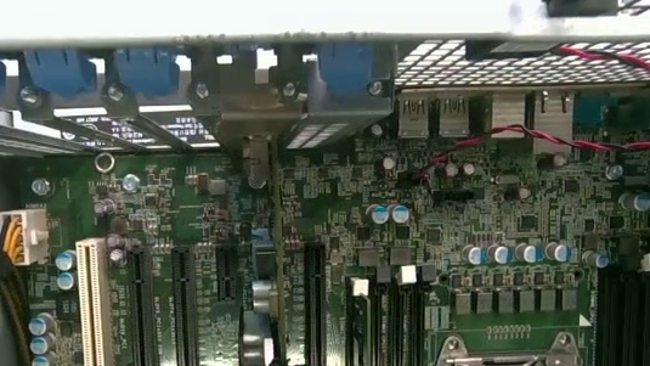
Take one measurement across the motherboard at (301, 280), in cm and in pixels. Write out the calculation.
True size ≈ 27.6 cm
Endpoints: (25, 269), (598, 292)
Size in the image = √((598 − 25)² + (292 − 269)²) = 573 px
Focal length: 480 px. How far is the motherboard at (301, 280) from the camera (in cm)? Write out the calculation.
Distance = focal length × true size ÷ size in the image = 480 × 27.6 ÷ 573 = 23.1 cm
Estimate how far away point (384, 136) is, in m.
0.219
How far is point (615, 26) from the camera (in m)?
0.075
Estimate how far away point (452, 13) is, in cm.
7.2
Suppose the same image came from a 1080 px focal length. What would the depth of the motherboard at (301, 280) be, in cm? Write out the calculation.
Distance = focal length × true size ÷ size in the image = 1080 × 27.6 ÷ 573 = 52.0 cm
